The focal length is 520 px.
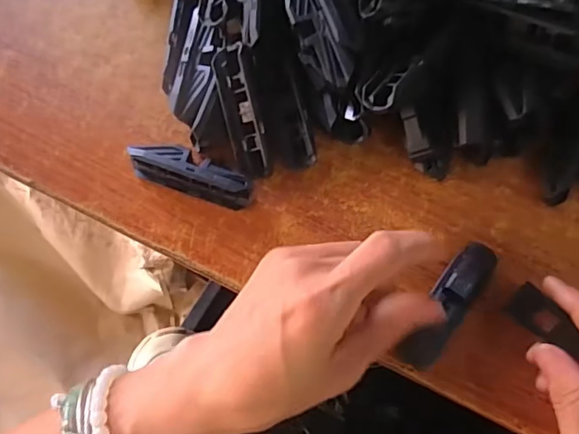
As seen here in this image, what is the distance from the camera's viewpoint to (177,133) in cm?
31.5

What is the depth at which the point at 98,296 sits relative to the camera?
81.5 centimetres

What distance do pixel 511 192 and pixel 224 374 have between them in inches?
7.41

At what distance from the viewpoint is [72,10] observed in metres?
0.340

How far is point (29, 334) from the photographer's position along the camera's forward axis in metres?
0.826

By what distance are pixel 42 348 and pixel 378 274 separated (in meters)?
0.769

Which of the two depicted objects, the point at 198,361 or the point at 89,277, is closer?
the point at 198,361

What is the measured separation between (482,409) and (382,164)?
0.473 feet

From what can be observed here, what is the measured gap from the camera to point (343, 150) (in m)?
0.306

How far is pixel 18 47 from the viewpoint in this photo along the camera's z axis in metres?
0.335

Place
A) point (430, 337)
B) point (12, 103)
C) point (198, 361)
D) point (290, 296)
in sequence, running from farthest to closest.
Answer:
point (12, 103) → point (430, 337) → point (198, 361) → point (290, 296)

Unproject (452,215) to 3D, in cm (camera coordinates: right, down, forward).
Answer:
(9.3, -0.1, 29.3)

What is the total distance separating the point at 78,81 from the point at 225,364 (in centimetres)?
20.4

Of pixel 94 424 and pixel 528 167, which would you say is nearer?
pixel 94 424

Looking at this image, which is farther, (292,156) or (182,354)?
(292,156)

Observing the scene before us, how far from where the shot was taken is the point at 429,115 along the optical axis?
0.267 metres

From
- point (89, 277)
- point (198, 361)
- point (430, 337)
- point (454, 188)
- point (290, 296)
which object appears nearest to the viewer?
point (290, 296)

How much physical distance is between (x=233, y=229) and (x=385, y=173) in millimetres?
94

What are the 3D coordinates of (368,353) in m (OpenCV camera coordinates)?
(0.035, 0.061, 0.231)

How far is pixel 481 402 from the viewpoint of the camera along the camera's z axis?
0.269 metres

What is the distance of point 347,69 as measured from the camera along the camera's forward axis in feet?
0.857

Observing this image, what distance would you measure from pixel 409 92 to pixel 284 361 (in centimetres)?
14.8

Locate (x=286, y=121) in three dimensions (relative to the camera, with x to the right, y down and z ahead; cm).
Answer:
(-0.1, -5.5, 29.8)
